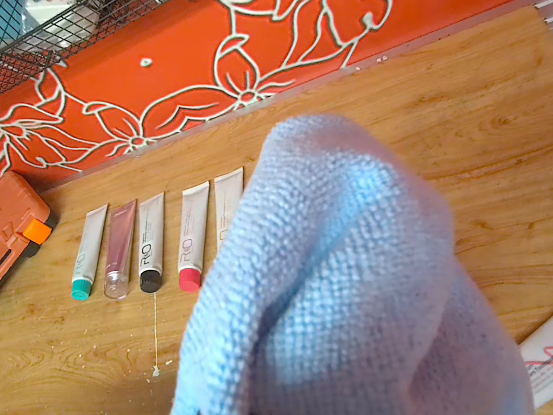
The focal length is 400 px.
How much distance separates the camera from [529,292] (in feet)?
1.321

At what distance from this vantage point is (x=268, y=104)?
64.6cm

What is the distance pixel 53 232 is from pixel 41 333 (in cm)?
18.7

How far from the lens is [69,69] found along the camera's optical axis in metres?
0.596

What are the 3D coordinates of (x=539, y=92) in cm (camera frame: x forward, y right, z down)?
(48.9, 29.4, -12.2)

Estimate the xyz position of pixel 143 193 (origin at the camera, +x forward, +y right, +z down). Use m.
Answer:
(0.665, -0.232, -0.024)

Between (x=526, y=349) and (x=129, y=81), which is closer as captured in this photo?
(x=526, y=349)

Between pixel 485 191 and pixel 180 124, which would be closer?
pixel 485 191

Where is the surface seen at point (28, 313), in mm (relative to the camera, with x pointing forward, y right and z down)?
(634, -422, 168)

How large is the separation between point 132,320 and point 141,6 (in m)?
0.387

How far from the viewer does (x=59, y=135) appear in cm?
70.5

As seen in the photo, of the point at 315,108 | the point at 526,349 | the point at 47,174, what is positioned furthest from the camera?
the point at 47,174

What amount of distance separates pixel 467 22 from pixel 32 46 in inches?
21.85

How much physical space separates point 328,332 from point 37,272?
74.1 cm

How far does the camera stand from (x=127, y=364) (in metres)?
0.521

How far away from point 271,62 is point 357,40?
5.14 inches

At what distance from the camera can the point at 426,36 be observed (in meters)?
0.596

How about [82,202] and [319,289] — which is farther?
[82,202]

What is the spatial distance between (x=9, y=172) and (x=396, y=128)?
737 mm

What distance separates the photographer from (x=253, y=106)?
65.7cm

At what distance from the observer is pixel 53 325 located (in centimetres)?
60.2

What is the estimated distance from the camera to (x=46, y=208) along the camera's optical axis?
2.284 feet

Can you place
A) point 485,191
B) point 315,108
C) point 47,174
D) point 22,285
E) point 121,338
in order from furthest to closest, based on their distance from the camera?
point 47,174
point 22,285
point 315,108
point 121,338
point 485,191
